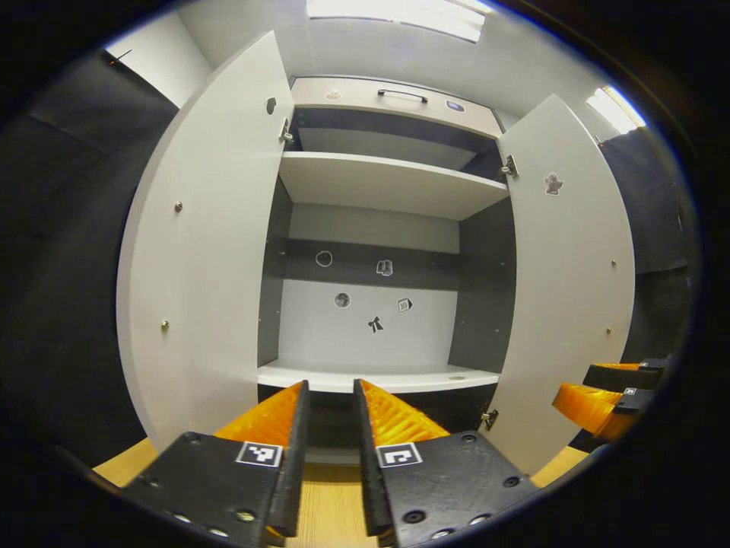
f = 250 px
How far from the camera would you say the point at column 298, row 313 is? 561 mm
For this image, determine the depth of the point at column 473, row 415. 395 mm
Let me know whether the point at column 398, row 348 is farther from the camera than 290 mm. yes
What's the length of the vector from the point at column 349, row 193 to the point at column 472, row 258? 344 mm
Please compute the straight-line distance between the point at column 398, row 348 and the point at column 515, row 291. 336 mm
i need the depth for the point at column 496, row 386 361 mm
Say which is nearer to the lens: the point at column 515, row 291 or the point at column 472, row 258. the point at column 515, row 291
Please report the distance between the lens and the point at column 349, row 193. 510 mm
